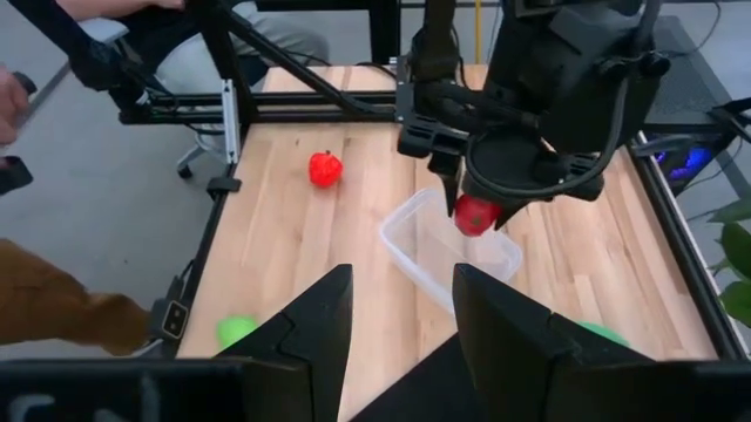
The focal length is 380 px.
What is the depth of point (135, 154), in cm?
194.9
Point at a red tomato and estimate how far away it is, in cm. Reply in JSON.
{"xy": [475, 211], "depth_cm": 38.9}
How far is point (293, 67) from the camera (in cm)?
67.1
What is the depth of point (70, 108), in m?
2.191
